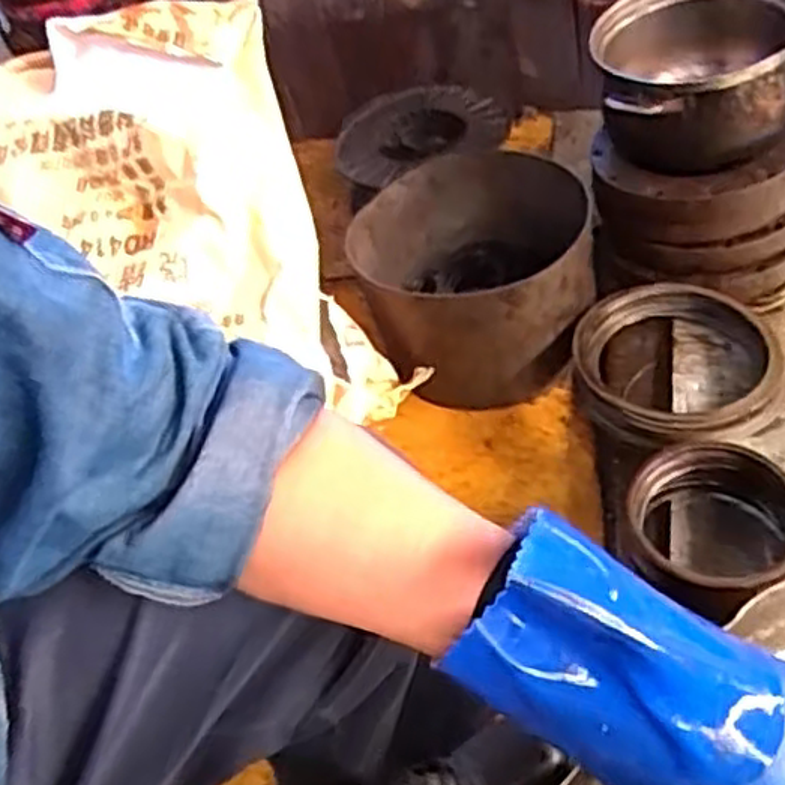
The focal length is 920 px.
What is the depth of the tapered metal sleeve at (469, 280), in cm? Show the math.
Opposite edges: (469, 151), (469, 410)
Physical size: about 28.7 cm
Size in the image = 410 - 151 = 259 px
Depth = focal length * physical size / size in the image = 920 * 28.7 / 259 = 101.9 cm
